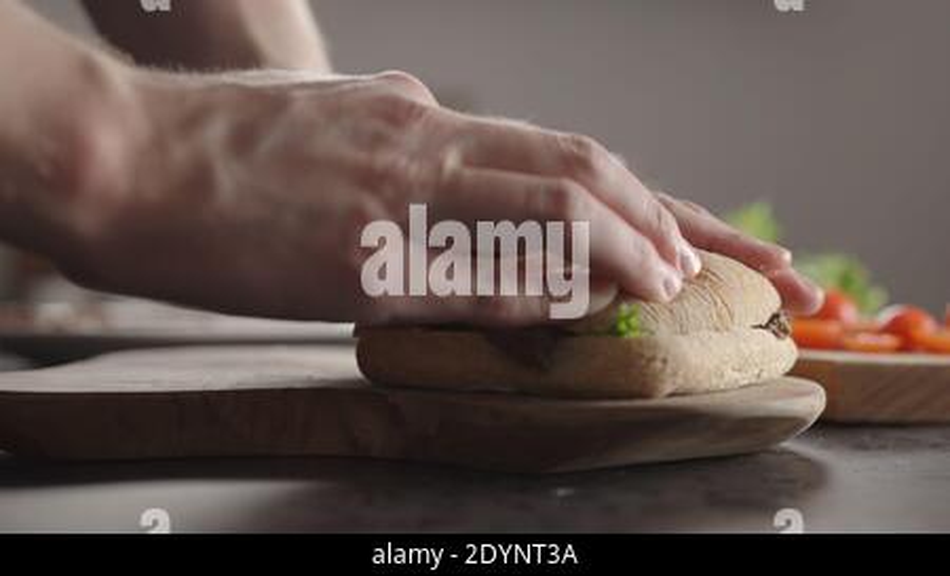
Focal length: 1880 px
Prompt: Which of the top bun at 699,302 and the spot at pixel 165,279 is at the greater distance from the camera?
Response: top bun at 699,302

Prompt: Judging from the image, how far is the bottom bun at 577,361 from the spot at pixel 450,138? Measure in inches. Just the number.
Response: 3.1

Prompt: How far would I have to move to get from the spot at pixel 666,444 to the top bun at 699,302 in a straight line? Measure in inches. Just the number.
Response: 2.2

Prompt: How far is the bottom bun at 577,361 from where the picture was taken? Measure in inches. Just the number.
Response: 22.3

Prompt: Please tell me the depth of the spot at pixel 450,138 as seen from the camera. Measure in inches. Just the number.
Response: 21.7

